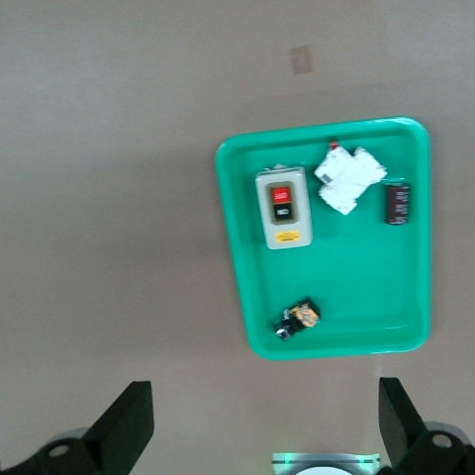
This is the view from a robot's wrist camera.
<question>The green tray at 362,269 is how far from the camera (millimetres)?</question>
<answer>Roughly 549 mm.</answer>
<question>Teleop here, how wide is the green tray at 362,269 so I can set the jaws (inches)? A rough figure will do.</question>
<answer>I'd put it at 10 in.</answer>
